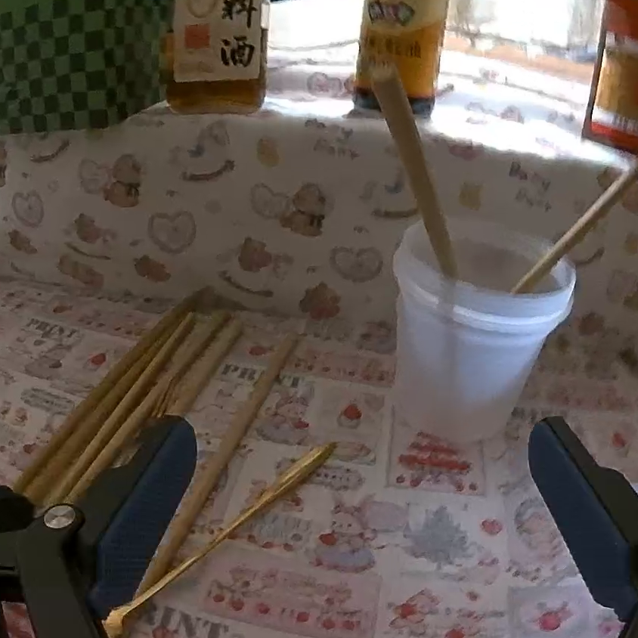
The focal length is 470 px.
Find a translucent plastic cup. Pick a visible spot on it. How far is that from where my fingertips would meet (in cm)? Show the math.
Where the fingertips would meet: pixel (367, 421), depth ≈ 12.9 cm
Translucent plastic cup: pixel (470, 341), depth ≈ 21.2 cm
Ahead = object depth - fingertip depth = 21.2 - 12.9 = 8.3 cm
Right of the fingertips ≈ 4.9 cm
Down from the fingertips ≈ -1.4 cm
Distance = sqrt(ahead^2 + right^2 + down^2) = sqrt(8.3^2 + 4.9^2 + (-1.4)^2) = 9.7 cm
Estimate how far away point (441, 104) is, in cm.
34.7
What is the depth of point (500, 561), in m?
0.187
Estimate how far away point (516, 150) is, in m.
0.275
